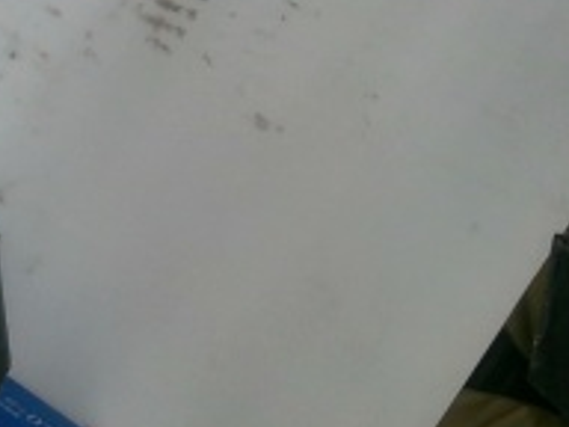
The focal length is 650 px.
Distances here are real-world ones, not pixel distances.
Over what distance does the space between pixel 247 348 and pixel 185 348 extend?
3.2 centimetres

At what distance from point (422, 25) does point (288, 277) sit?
15.0cm

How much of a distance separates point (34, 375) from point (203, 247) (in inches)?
4.38

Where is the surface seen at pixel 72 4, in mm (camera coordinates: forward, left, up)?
(333, 113, 112)

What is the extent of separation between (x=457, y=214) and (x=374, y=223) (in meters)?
0.043

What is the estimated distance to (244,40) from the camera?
34.1cm

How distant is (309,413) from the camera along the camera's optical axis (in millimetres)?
337

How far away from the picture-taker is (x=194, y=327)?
33.3 centimetres

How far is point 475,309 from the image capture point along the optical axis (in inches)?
13.71

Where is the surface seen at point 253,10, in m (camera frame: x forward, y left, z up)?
(0.342, 0.017, 0.108)

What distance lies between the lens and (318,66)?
1.130 feet

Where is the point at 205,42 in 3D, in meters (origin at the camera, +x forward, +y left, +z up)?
(0.339, 0.042, 0.090)

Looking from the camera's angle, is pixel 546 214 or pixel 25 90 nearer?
pixel 25 90

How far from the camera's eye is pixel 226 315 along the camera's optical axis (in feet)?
1.099

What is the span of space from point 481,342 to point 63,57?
0.870 feet

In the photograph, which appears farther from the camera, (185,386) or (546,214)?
(546,214)

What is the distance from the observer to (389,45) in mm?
348

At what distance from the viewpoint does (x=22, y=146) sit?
32.7 cm

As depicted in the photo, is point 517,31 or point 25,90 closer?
point 25,90

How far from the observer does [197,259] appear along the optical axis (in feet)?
1.097

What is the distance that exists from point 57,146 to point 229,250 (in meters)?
0.106
